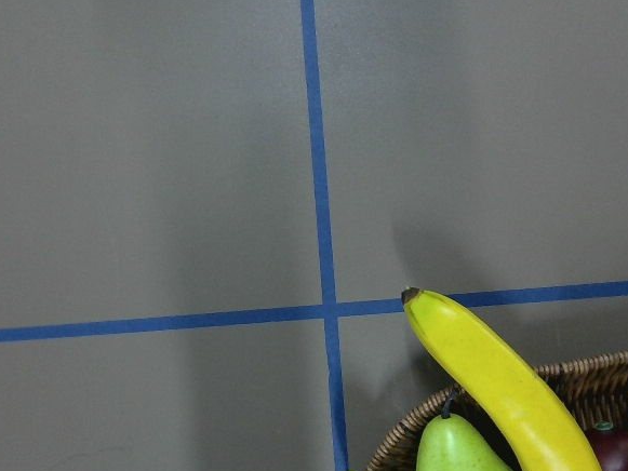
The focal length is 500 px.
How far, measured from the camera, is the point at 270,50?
1.237 ft

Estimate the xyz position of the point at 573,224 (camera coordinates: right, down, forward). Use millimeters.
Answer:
(183, -8, 351)

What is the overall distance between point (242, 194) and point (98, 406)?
0.636ft

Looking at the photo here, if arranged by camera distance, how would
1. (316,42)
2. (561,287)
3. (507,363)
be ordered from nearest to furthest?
(507,363)
(561,287)
(316,42)

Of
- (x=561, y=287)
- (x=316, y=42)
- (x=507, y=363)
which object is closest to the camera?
(x=507, y=363)

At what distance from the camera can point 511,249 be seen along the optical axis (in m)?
0.354

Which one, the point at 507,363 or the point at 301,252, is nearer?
the point at 507,363

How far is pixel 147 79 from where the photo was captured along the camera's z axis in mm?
385

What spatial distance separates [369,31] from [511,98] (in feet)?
0.378

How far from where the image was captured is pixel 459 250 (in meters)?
0.357

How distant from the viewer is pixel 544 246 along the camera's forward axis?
352mm

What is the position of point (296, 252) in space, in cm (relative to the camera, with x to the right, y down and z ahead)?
(-1.3, 1.2, 36.8)

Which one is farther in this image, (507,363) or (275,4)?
(275,4)

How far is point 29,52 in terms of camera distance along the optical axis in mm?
395

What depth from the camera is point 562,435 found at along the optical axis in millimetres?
268

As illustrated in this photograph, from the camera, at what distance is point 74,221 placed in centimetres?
38.6

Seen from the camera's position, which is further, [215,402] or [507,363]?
[215,402]

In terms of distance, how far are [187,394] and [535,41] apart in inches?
14.30

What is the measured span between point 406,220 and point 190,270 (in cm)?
16.5

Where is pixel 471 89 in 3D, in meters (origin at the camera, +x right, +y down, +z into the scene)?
(0.115, -0.107, 0.362)

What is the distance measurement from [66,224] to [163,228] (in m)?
0.078

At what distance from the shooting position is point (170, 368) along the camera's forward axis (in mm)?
374

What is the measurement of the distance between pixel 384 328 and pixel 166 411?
0.173m
